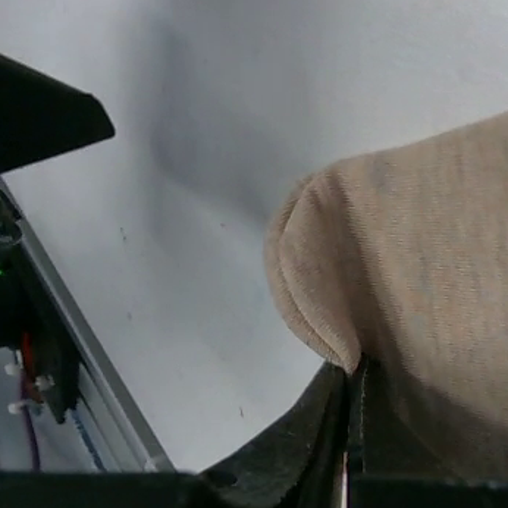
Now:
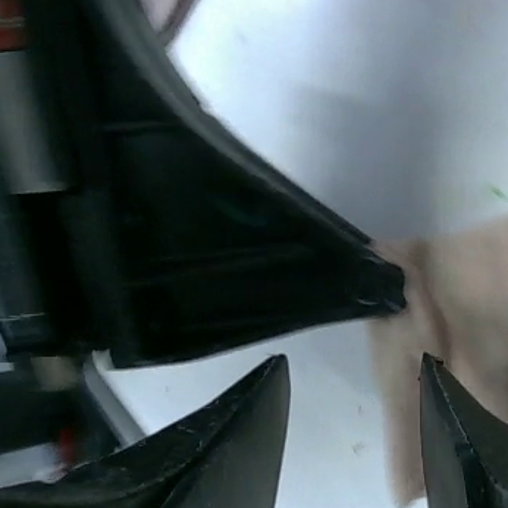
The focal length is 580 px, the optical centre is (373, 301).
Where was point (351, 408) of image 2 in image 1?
hidden
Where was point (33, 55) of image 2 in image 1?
out of view
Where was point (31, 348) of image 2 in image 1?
moved
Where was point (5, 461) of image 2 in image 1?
out of view
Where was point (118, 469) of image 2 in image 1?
on the gripper
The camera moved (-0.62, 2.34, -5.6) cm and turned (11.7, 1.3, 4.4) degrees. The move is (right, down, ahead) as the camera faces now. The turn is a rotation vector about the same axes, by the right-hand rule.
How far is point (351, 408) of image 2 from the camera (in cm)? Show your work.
In image 1: hidden, so can't triangulate
Depth by eye ~ 22.1 cm
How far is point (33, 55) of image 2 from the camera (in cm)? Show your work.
In image 1: out of view, so can't triangulate
Depth by eye ~ 11.4 cm
